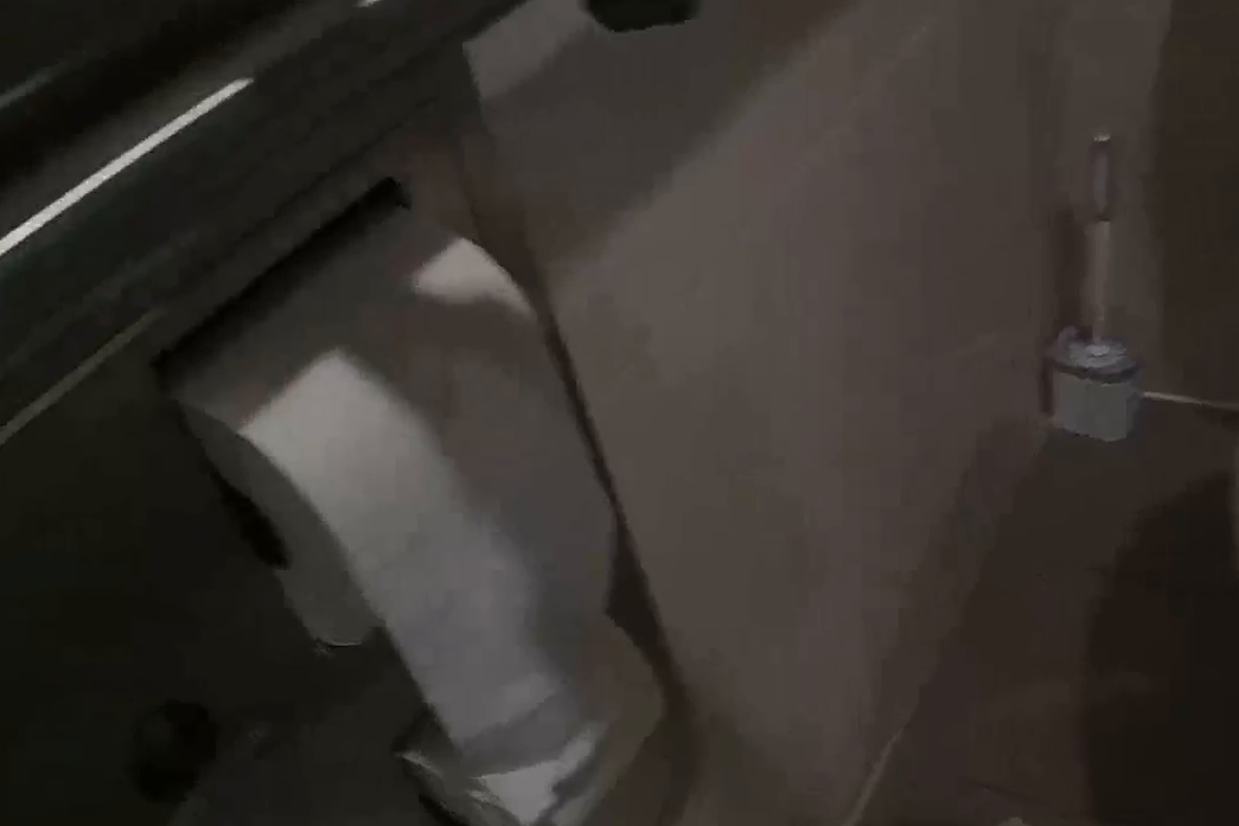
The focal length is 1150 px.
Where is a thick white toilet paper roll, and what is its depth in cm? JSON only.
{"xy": [387, 414], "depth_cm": 39.0}
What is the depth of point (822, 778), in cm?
99.5
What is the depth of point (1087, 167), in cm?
121.1
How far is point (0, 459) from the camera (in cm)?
32.1
